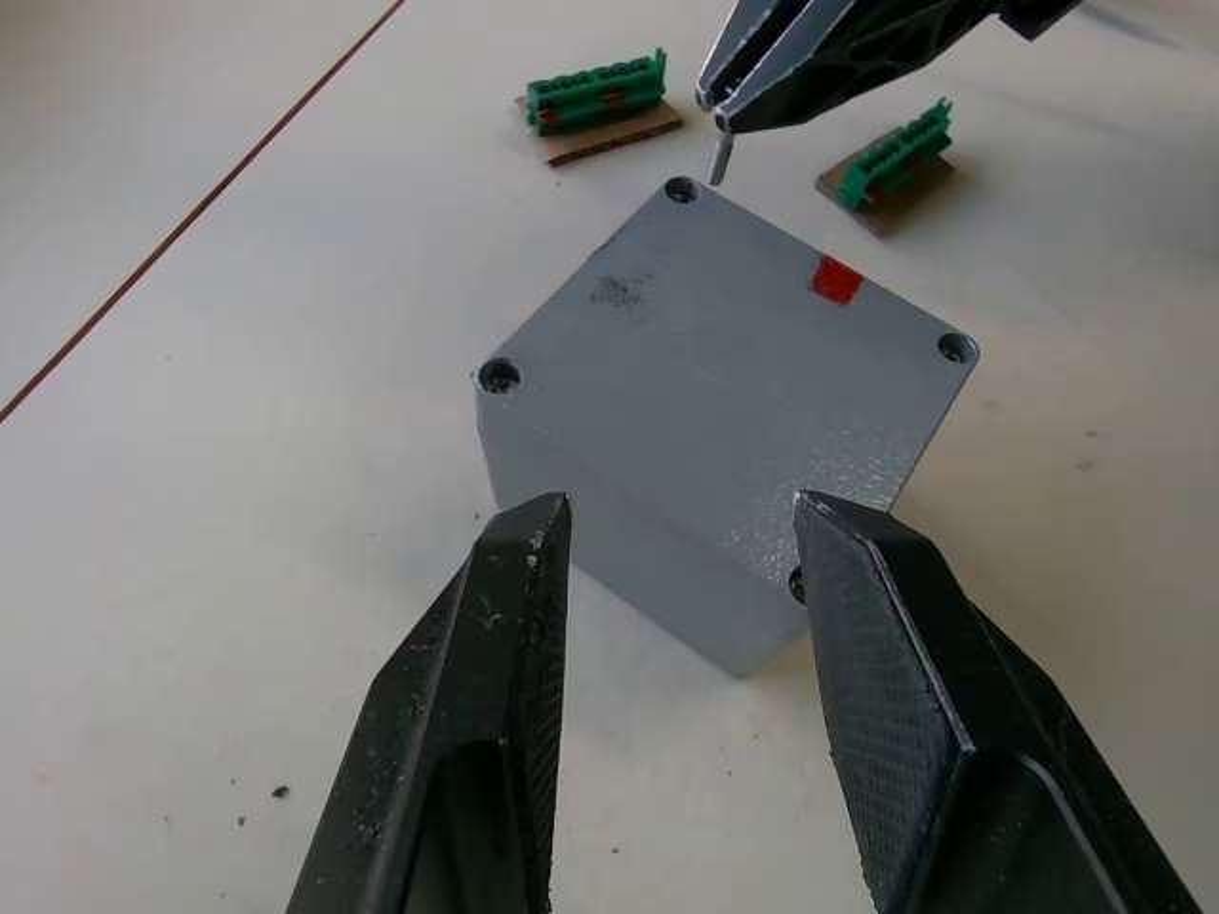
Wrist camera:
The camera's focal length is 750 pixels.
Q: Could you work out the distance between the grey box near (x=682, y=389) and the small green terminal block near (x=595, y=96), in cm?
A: approximately 13.8 cm
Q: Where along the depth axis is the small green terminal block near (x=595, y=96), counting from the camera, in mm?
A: approximately 230 mm
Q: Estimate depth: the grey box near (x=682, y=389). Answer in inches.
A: approximately 5.4 in
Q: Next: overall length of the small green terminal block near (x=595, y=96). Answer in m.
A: approximately 0.045 m
